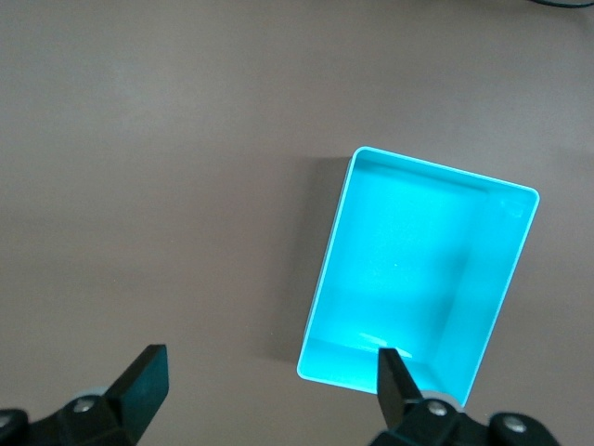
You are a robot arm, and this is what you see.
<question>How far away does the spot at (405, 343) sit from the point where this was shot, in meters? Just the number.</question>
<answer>0.590</answer>
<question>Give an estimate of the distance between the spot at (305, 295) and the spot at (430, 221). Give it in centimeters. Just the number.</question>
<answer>22.6</answer>
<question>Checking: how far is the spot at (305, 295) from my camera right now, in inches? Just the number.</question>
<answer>22.7</answer>
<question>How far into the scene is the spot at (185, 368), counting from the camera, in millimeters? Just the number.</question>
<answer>598</answer>
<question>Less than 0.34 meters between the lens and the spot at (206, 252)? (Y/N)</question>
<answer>N</answer>
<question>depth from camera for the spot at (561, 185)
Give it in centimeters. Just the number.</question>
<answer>54.3</answer>
